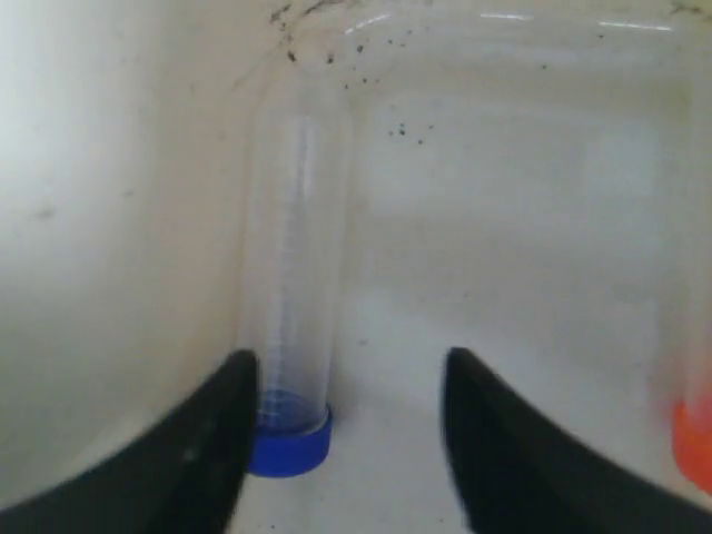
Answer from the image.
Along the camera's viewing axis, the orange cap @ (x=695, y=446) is 0.140 m out.
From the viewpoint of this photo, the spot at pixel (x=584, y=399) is 0.156 m away.
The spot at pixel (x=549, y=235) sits 0.149 m from the camera.
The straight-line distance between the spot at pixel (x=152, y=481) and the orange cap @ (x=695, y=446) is 0.134 m.
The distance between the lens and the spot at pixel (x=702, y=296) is 0.140 m.
